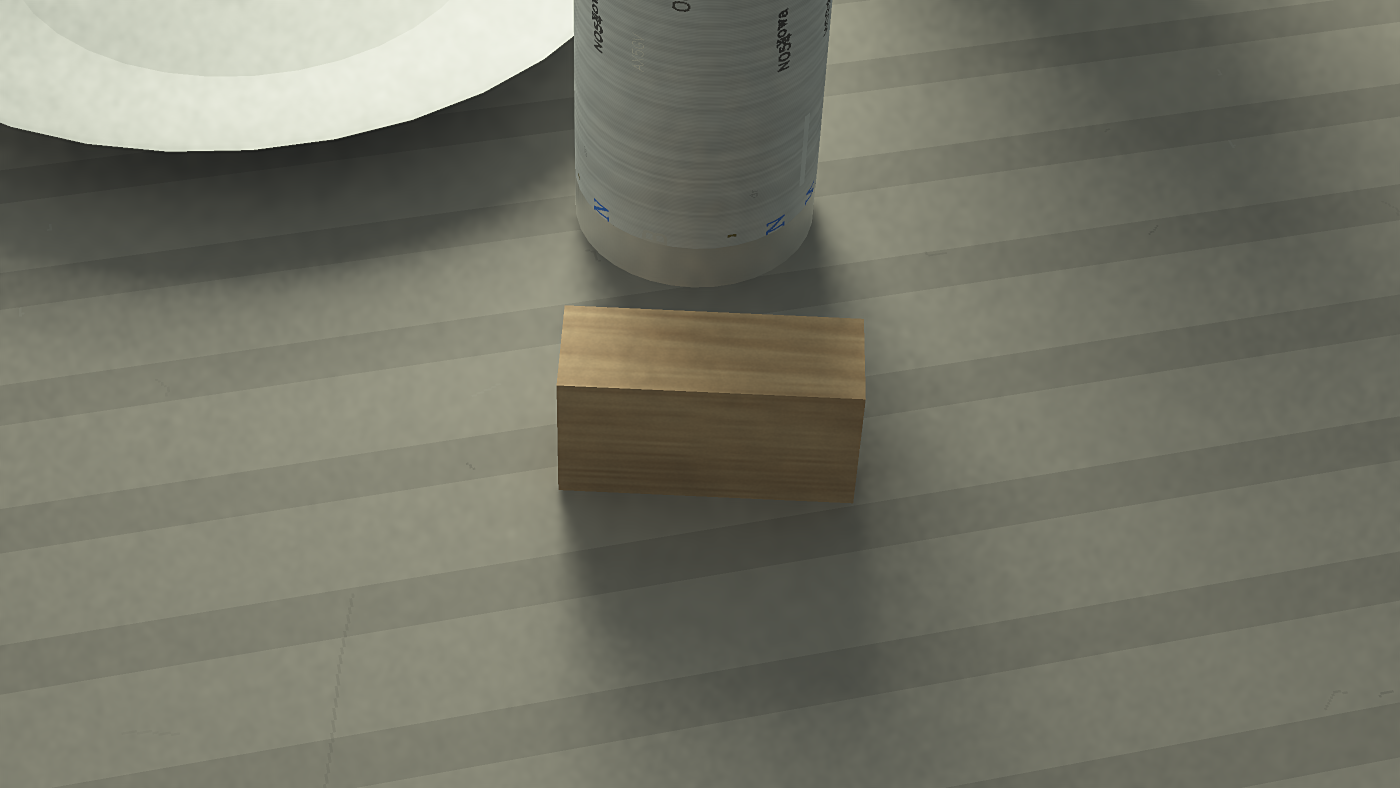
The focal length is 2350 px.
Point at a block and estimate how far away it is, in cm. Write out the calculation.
Location: (710, 404)
Edge pixels: (557, 397), (863, 411)
Span in the image = √((863 − 557)² + (411 − 397)²) = 306 px
True span ≈ 7.6 cm
Depth = focal length × true span / span in the image = 2350 × 7.6 / 306 = 58.4 cm
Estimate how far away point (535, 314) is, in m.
0.66
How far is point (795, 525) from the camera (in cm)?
60.7
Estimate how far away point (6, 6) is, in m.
0.74
